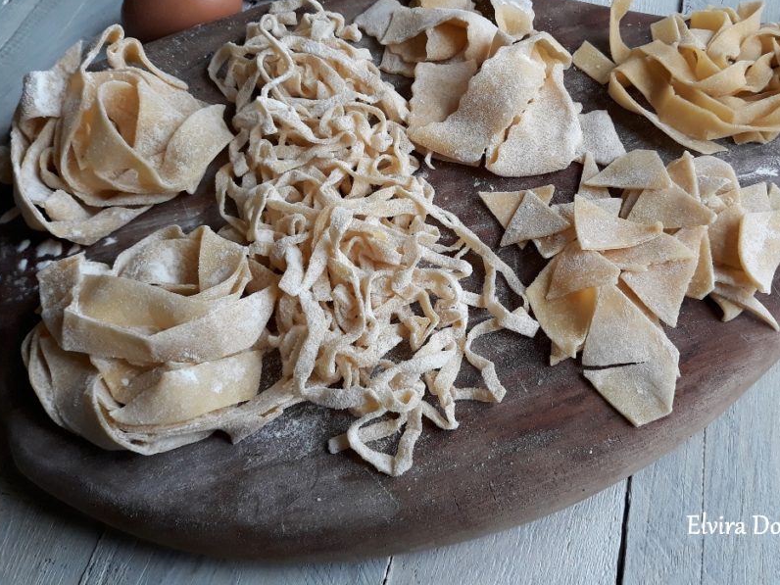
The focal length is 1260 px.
Query: What's the minimum gripper opening that fits around the homemade fresh pasta @ (x=107, y=139)? (in cm) Number only.
Result: 9.0
Query: Let's figure out how wide the flour-dusted pasta @ (x=354, y=235) is. (in cm) Number only.
Result: 11.3
Query: Camera-to-triangular pasta piece @ (x=561, y=315) range? (in cm) Number only.
Result: 47.9
